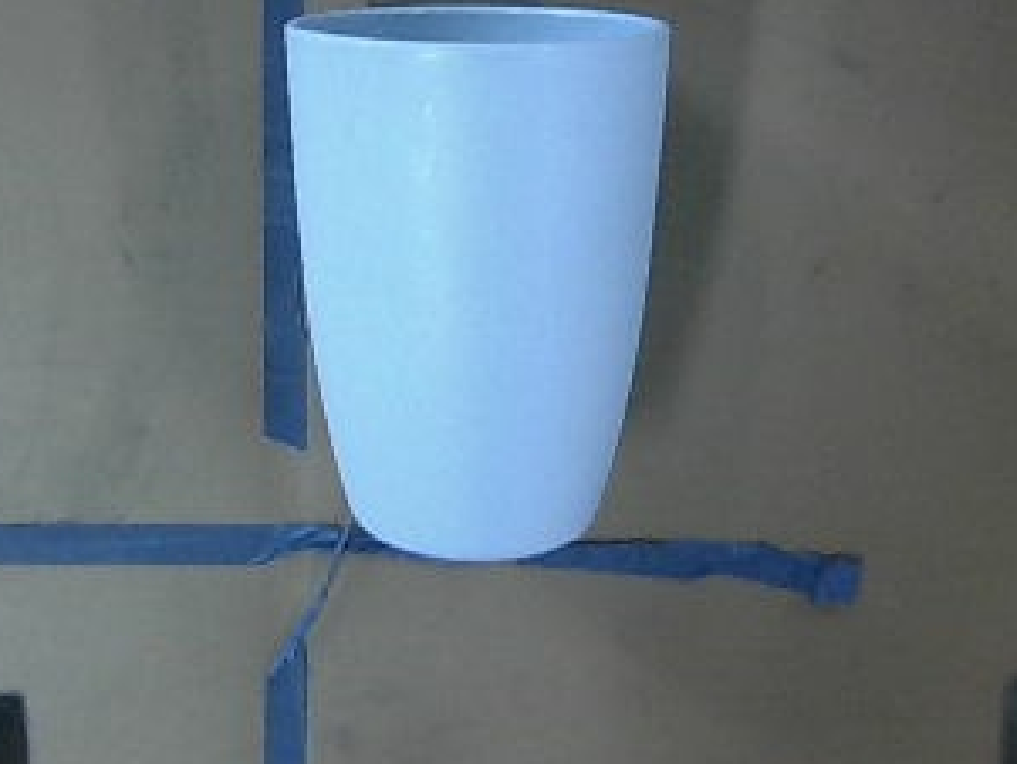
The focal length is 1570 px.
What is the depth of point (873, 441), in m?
0.36
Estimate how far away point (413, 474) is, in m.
0.31
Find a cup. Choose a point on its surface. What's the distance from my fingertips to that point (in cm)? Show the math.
Where the fingertips would meet: at (505, 719), depth ≈ 16.0 cm
Cup: at (474, 147), depth ≈ 28.8 cm
Ahead = object depth − fingertip depth = 28.8 − 16.0 = 12.8 cm
Right of the fingertips ≈ 0.4 cm
Down from the fingertips ≈ -5.9 cm
Straight-line distance = √(ahead² + right² + down²) = √(12.8² + 0.4² + (-5.9)²) = 14.1 cm
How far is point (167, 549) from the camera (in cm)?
36.9
